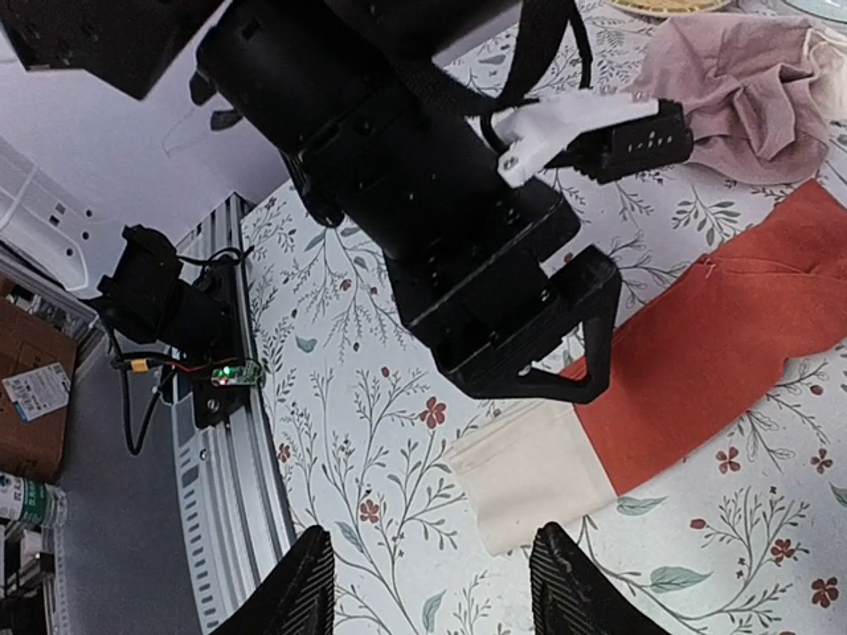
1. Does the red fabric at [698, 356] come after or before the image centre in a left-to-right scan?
After
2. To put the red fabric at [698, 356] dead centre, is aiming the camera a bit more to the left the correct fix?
No
